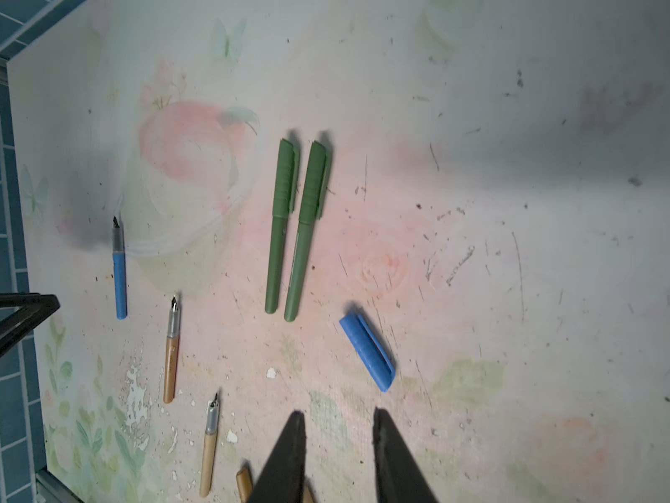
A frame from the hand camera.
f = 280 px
For the log: distance between point 33,166 and the blue pen cap at 368,352?
24.5 in.
By how much does the camera's distance to point 33,166 exceed its distance to the blue pen cap at 368,352?
10.7 in.
Estimate, in the real 3D scene, the distance from point 52,478 to point 354,32.
34.3 in.
i need the depth for point 463,417
7.4 in.
Distance, point 111,413 to point 463,417?
19.1 in.
